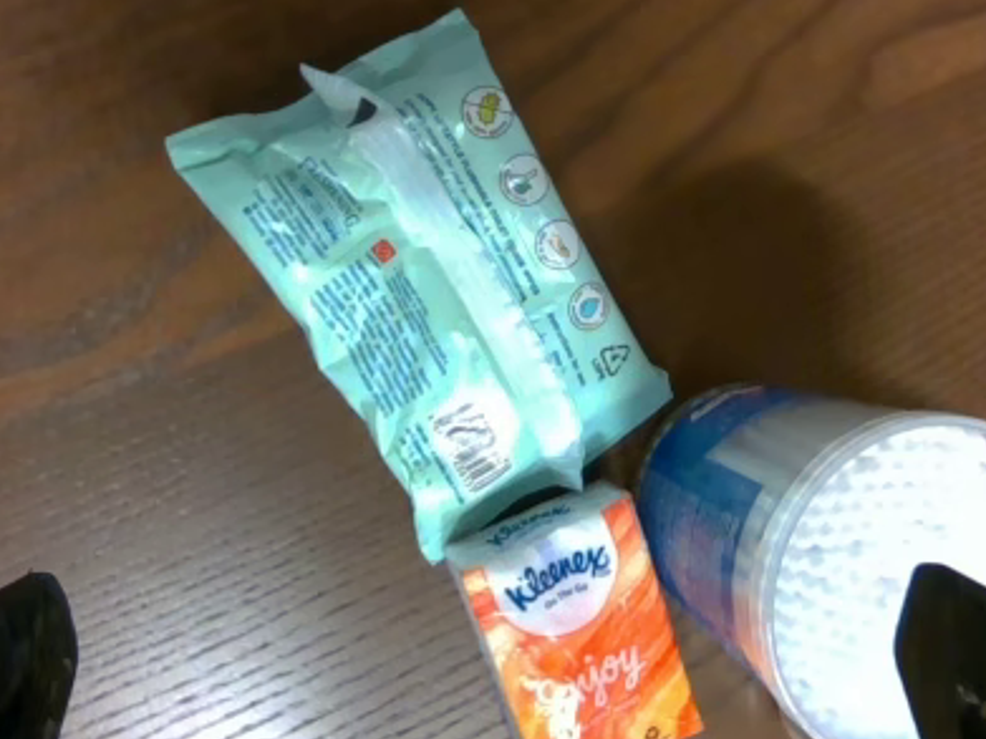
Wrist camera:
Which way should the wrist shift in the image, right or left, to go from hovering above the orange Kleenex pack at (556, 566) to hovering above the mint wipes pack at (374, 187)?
left
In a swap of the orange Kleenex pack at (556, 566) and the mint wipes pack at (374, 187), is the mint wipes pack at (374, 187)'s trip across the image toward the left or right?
right
